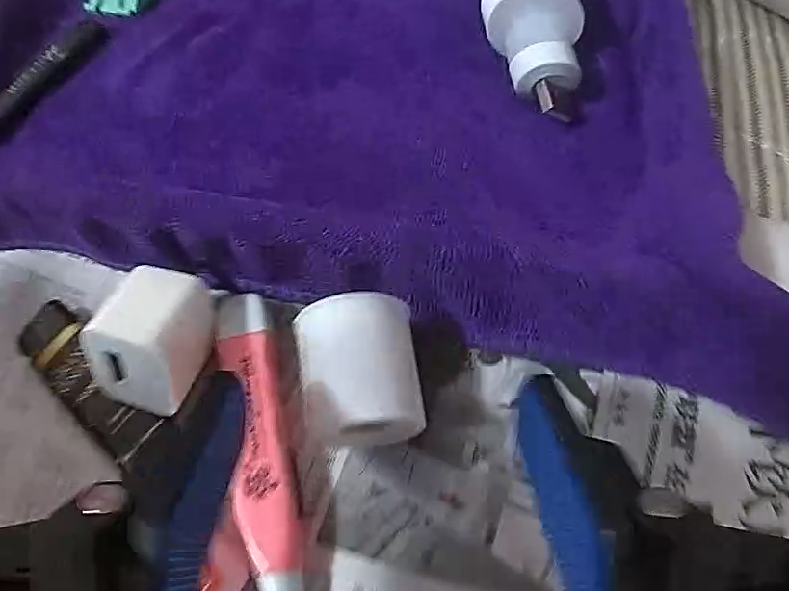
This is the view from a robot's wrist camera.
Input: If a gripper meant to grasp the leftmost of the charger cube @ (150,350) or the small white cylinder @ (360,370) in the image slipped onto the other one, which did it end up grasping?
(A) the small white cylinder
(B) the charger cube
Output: A
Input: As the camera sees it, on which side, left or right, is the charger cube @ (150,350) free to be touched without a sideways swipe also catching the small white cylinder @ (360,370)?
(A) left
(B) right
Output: A
